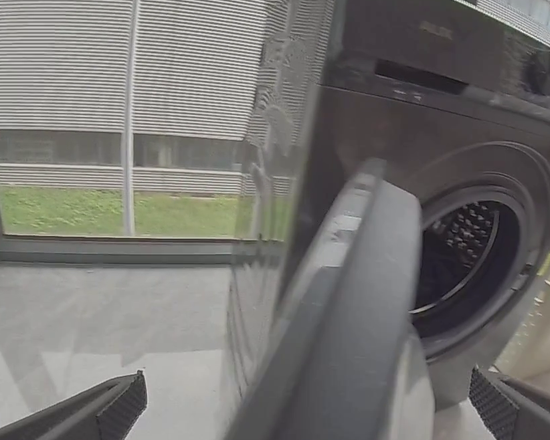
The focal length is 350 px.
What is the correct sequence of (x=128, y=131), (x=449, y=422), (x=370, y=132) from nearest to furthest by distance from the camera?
(x=370, y=132) → (x=449, y=422) → (x=128, y=131)

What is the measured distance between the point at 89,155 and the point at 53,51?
0.33 metres

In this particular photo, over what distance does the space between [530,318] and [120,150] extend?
130.5 cm

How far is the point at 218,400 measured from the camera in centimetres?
75.7

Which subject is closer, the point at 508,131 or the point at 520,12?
the point at 508,131

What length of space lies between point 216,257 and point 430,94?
100.0 cm

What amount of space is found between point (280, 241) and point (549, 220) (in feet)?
1.58

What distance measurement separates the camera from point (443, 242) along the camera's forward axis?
0.64m

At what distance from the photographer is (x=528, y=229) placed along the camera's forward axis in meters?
0.50

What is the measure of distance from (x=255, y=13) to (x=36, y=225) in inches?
39.36

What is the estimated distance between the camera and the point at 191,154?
1096 millimetres

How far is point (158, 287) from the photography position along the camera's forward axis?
3.529 ft

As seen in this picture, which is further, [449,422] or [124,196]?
[124,196]

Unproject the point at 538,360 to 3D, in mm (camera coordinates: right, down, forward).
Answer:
(776, 434, 832)

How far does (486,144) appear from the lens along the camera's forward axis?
385mm

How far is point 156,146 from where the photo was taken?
1055 millimetres

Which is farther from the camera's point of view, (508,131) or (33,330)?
(33,330)

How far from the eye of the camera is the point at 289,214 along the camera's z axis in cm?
38.6

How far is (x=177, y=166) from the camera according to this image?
3.625 feet

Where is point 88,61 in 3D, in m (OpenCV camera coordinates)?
(-0.542, -0.447, 0.878)

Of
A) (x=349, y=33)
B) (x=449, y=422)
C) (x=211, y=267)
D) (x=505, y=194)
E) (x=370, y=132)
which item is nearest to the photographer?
(x=349, y=33)

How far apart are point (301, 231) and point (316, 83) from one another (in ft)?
0.53

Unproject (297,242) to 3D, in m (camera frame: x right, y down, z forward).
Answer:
(0.026, 0.026, 0.398)
